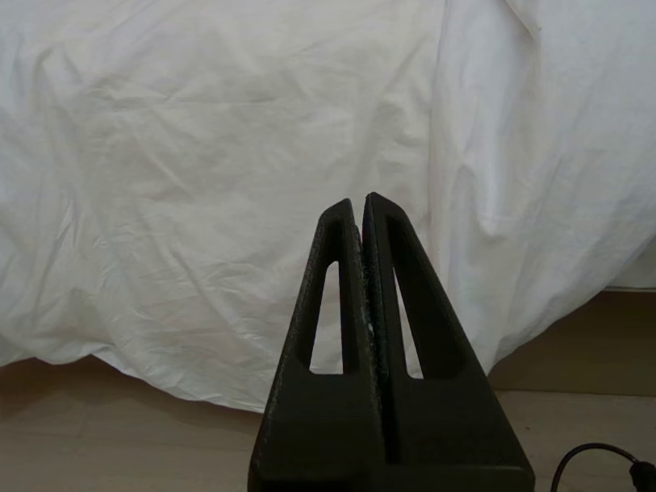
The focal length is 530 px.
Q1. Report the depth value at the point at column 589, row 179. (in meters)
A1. 0.415

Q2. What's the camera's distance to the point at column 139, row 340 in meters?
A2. 0.617

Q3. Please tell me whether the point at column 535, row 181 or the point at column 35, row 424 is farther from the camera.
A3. point at column 35, row 424

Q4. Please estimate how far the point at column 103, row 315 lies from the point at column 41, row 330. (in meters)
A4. 0.083

